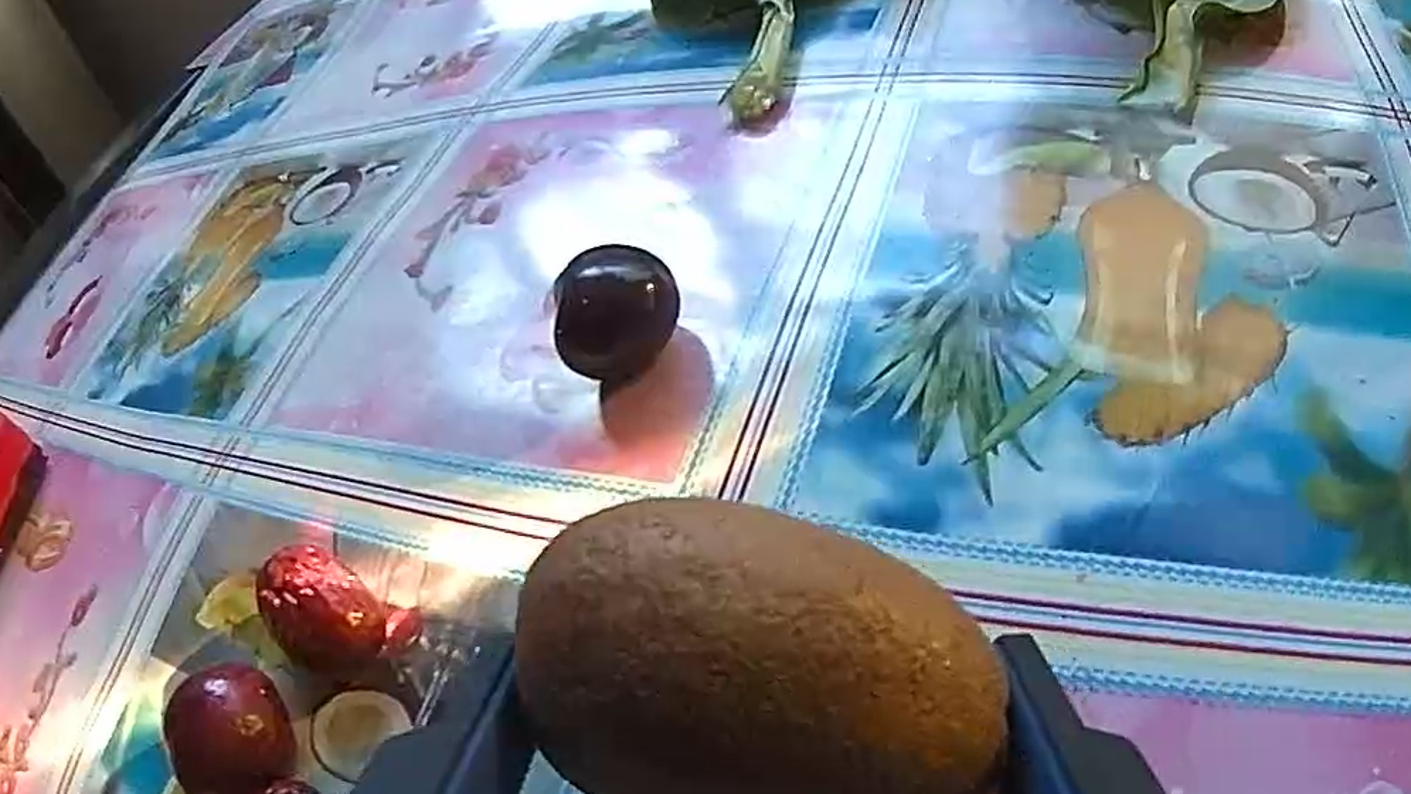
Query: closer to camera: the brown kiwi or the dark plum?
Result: brown kiwi
